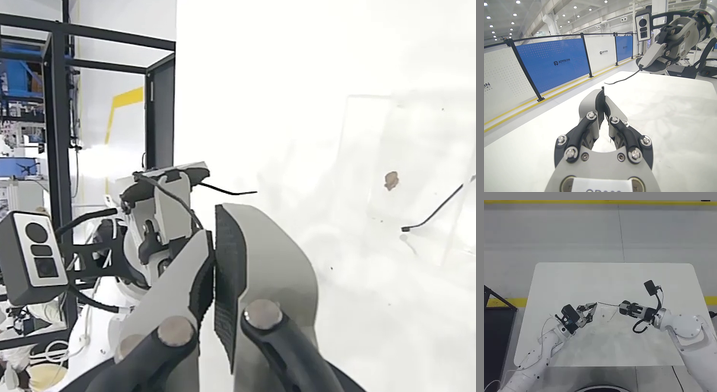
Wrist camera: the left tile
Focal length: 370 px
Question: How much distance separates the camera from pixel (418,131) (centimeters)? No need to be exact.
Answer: 26

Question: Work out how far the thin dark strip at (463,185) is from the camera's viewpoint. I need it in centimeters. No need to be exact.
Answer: 23

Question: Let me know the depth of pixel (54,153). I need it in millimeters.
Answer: 960

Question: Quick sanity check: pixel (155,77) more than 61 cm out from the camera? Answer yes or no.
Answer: Yes

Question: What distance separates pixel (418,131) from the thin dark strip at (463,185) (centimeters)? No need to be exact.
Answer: 5

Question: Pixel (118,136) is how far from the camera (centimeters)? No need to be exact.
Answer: 269

